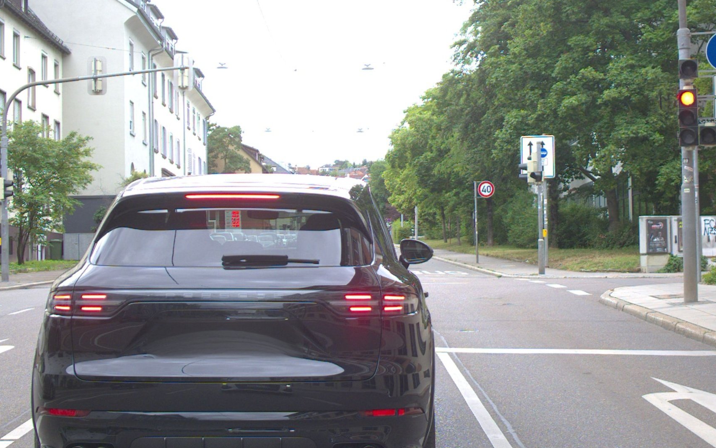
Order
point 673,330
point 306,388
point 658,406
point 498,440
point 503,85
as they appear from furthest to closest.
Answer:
1. point 503,85
2. point 673,330
3. point 658,406
4. point 498,440
5. point 306,388

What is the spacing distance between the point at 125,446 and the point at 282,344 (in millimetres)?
833

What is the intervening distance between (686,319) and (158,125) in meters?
61.0

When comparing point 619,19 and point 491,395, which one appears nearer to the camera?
point 491,395

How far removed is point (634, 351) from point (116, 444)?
994cm

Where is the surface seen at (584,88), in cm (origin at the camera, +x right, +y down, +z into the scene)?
(677, -401, 4275)

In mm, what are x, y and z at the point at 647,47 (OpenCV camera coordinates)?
(8794, -5327, 43478)

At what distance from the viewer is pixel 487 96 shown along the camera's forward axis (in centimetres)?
5696

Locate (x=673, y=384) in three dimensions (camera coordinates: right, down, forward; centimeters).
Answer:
(275, 139, 1249)

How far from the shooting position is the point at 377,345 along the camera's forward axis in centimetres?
659

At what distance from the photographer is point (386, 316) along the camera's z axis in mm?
6576

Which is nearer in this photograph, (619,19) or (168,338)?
(168,338)

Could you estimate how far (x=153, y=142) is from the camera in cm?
7442

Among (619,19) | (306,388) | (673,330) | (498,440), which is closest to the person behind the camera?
(306,388)

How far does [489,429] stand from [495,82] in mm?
45823

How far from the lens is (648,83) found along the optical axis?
41.4 meters

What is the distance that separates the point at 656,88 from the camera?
4140cm

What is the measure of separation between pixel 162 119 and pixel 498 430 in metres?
69.3

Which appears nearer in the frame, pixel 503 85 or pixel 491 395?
pixel 491 395

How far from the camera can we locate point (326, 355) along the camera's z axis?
259 inches

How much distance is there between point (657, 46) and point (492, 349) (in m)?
29.3

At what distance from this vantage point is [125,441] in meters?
6.46

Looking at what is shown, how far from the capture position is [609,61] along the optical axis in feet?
145
